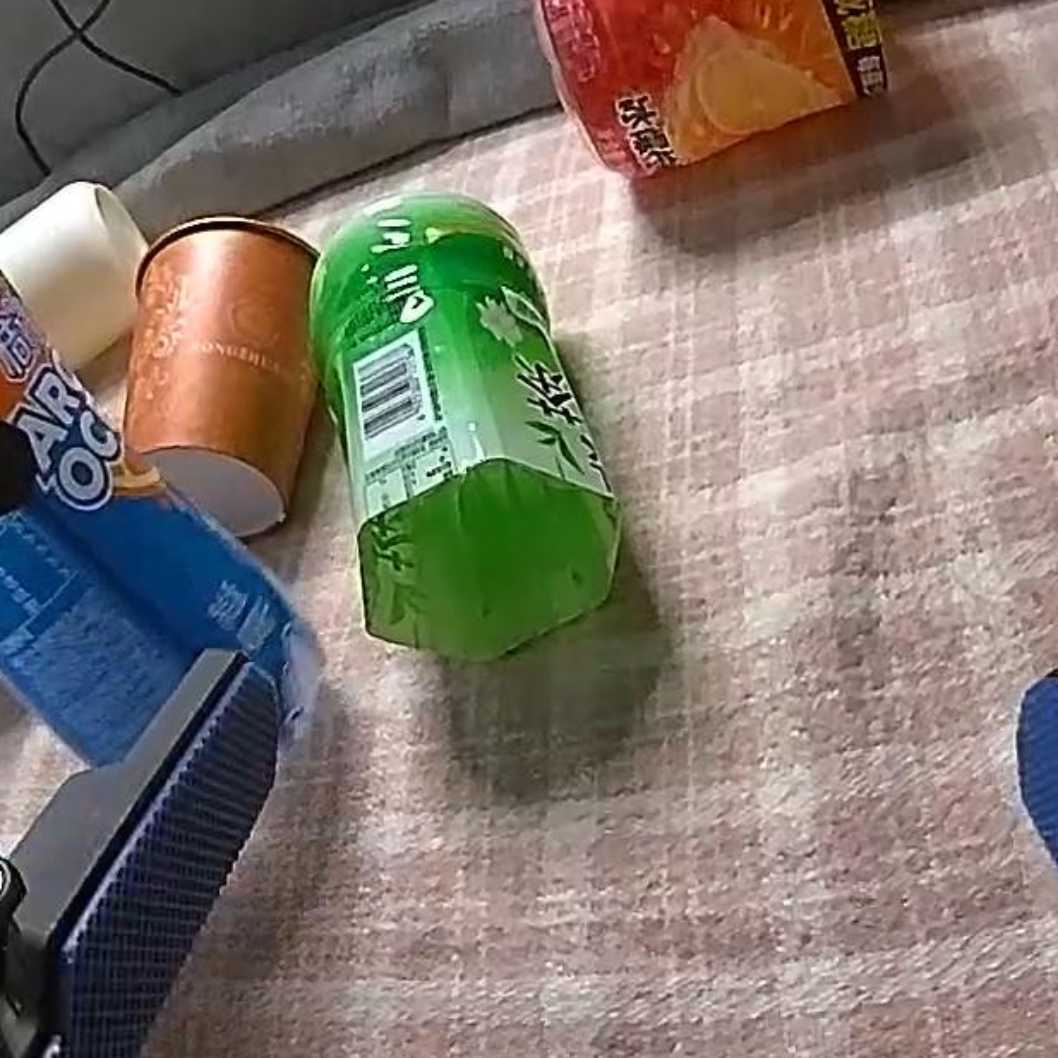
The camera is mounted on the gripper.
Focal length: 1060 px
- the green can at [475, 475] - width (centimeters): 5.2
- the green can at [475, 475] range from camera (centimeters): 20.1
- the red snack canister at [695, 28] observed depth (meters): 0.287
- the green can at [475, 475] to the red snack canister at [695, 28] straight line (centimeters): 15.3
